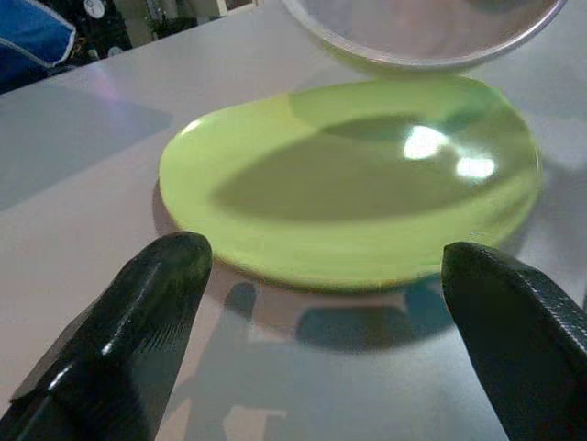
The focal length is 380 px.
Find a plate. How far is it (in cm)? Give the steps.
Pixel: (441, 156)
Opposite edges: (173, 217), (538, 156)
Apparent size = √((538 − 173)² + (217 − 156)²) = 370 px
Real size ≈ 18.8 cm
Depth = focal length × real size ÷ apparent size = 380 × 18.8 ÷ 370 = 19.3 cm
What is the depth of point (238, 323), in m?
0.15
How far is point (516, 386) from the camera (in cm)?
7.1
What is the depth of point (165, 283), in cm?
7.3
